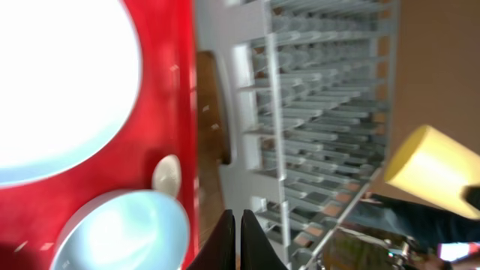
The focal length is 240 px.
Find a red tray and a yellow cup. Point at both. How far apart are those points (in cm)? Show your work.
Red tray: at (157, 134), depth ≈ 26.8 cm
Yellow cup: at (432, 169), depth ≈ 23.3 cm
Offset across the image ≈ 27.9 cm
Depth offset = 26.8 − 23.3 = 3.5 cm
Straight-line distance = √(offset across the image² + depth offset²) = √(27.9² + 3.5²) = 28.1 cm
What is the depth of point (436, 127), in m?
0.576
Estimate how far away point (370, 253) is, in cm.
246.7
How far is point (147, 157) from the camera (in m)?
0.262
